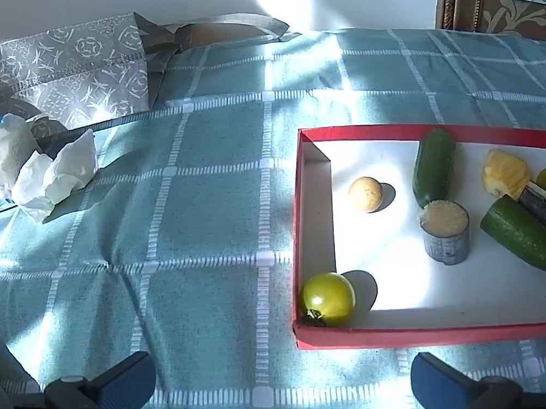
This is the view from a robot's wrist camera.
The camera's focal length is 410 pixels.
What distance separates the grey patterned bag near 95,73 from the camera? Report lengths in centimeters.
39.4 cm
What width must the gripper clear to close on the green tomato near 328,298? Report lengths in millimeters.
33 mm
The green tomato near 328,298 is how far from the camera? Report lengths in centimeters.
23.7 cm
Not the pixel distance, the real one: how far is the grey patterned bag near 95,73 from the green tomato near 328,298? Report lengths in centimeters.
37.1 cm
